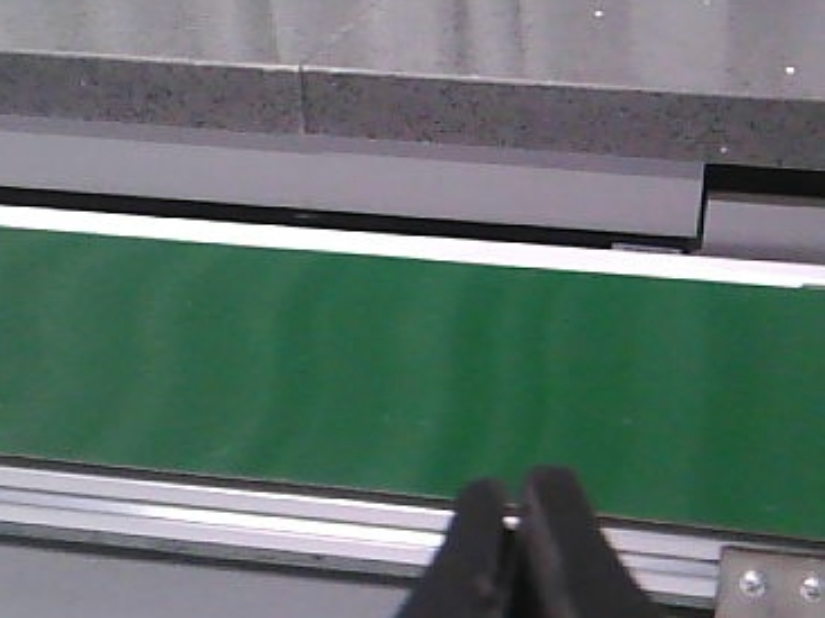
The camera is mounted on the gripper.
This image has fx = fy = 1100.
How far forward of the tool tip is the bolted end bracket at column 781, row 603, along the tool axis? 14.9cm
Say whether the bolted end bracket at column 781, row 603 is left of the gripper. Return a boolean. False
